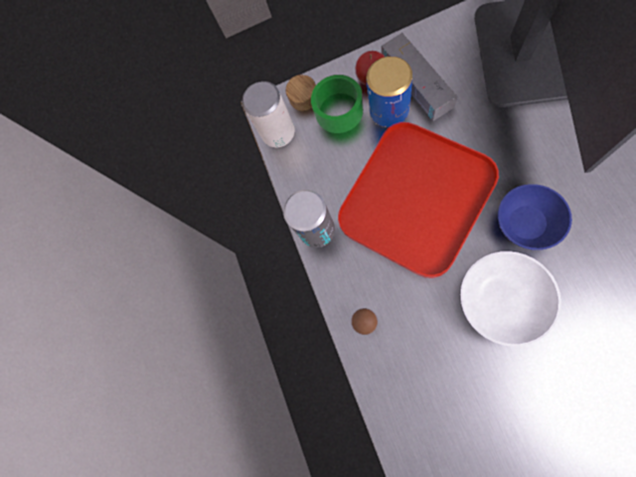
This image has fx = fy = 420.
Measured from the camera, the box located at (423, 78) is 0.755 m away.
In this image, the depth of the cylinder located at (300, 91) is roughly 0.795 m.
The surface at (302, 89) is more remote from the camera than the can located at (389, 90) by 0.117 m.
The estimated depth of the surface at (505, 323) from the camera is 0.666 m.
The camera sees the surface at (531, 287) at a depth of 0.668 m.
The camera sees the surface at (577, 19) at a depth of 0.583 m.
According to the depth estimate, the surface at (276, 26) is 1.948 m from the camera.
